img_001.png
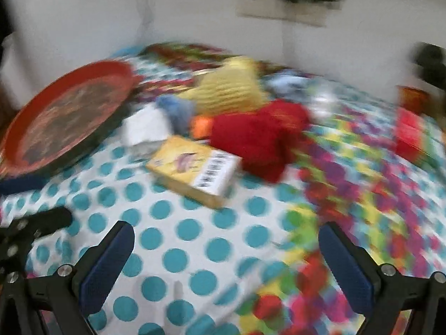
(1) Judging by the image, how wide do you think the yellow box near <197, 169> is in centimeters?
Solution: roughly 6.0 centimeters
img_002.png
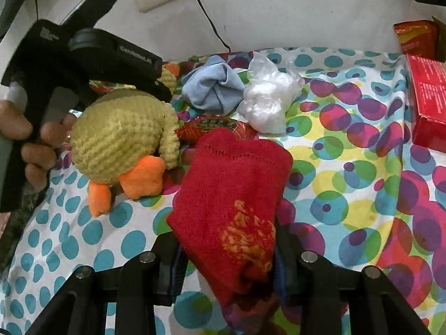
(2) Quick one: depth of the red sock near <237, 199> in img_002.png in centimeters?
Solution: It's about 8.9 centimeters away.
